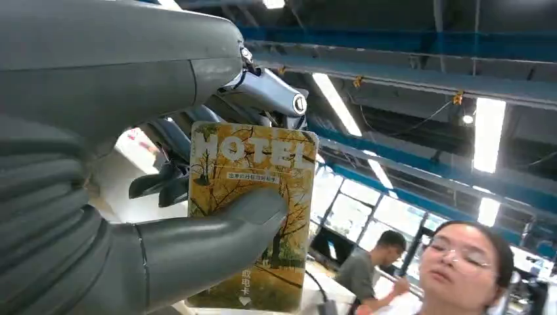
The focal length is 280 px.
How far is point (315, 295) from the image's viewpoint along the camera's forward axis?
1.189ft

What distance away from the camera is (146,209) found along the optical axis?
0.914 m

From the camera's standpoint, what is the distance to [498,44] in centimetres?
185.0

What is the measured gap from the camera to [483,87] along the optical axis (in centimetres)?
204.7

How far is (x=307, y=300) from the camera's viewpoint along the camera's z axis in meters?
0.357
